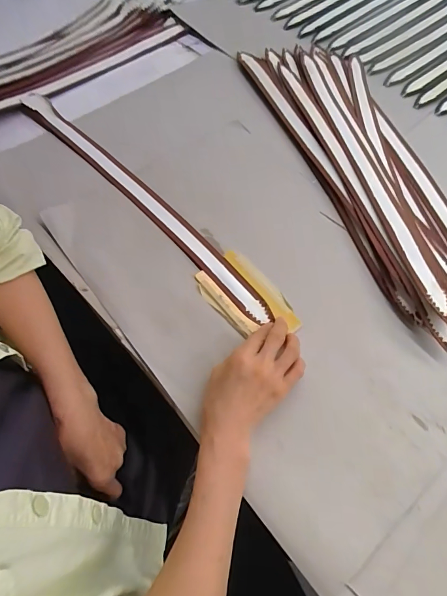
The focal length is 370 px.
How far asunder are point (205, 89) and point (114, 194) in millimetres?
305

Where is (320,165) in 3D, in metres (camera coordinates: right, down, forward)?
(0.150, -0.204, 0.573)

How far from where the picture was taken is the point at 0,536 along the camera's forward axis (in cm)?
23.9

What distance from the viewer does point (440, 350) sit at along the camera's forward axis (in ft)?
1.43

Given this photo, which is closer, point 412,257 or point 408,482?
point 408,482

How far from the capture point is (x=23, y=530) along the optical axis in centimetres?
25.4

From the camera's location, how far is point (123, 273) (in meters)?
0.48

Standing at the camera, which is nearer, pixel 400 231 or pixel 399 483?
pixel 399 483

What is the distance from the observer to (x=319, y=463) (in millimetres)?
384

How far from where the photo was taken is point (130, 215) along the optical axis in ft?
1.73

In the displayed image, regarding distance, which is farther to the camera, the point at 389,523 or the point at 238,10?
the point at 238,10

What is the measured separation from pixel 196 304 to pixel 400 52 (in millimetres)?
705

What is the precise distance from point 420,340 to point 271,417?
0.21 meters

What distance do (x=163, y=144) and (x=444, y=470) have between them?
0.64 meters

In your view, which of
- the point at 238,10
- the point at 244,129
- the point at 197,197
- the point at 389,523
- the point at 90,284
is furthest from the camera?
the point at 238,10

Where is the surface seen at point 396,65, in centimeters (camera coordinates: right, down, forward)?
(33.7, -45.3, 72.4)

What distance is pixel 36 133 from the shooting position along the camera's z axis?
627 millimetres

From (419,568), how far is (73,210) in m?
0.57

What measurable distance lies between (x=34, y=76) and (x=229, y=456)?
0.84 m

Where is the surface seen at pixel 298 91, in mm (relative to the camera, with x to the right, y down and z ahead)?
(129, -352, 635)

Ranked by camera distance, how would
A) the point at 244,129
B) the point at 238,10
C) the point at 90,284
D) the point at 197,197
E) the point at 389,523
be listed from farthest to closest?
1. the point at 238,10
2. the point at 197,197
3. the point at 244,129
4. the point at 90,284
5. the point at 389,523

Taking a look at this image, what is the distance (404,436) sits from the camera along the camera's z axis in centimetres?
39.8

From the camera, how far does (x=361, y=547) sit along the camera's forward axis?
1.140 feet
